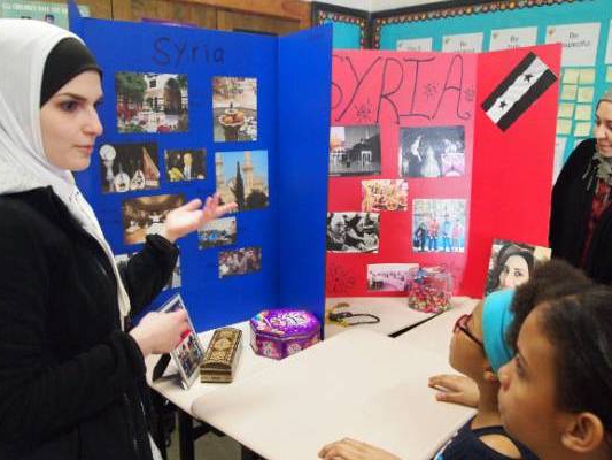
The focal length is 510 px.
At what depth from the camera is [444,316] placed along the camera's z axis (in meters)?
1.88

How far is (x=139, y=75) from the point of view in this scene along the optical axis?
143 centimetres

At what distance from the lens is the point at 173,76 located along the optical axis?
1.49 meters

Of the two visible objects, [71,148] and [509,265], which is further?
[509,265]

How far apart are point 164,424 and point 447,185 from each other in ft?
4.46

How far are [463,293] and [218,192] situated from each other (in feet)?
3.63

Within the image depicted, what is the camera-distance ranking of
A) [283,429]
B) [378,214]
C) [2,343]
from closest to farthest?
[2,343], [283,429], [378,214]

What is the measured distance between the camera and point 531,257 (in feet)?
6.27

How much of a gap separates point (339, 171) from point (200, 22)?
1284 mm

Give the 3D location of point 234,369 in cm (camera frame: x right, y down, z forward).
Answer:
(-20, 39, 143)

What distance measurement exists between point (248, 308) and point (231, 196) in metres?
0.41

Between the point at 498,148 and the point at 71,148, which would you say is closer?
the point at 71,148

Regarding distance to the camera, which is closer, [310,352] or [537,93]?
[310,352]

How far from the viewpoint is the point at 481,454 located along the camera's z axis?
878 mm

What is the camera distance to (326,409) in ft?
3.98

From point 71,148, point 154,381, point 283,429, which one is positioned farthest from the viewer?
point 154,381

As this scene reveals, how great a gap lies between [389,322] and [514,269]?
0.52m

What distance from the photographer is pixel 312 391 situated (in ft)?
4.25

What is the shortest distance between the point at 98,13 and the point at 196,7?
1.65ft

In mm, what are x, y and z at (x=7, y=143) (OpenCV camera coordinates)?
(-482, -140, 813)

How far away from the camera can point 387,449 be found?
1080mm

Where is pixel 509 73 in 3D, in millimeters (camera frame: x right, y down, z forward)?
(749, -578, 1902)

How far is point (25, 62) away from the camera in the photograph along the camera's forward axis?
31.3 inches
